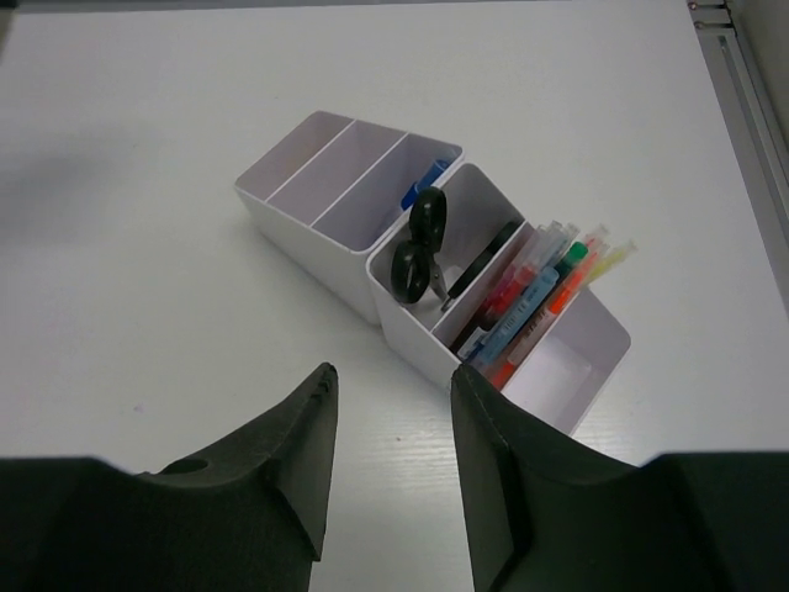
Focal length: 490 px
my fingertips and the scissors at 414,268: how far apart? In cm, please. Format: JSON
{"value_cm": 11.3}

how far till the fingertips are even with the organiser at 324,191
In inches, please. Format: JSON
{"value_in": 8.8}

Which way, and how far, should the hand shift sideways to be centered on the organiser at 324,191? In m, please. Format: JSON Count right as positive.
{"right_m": -0.053}

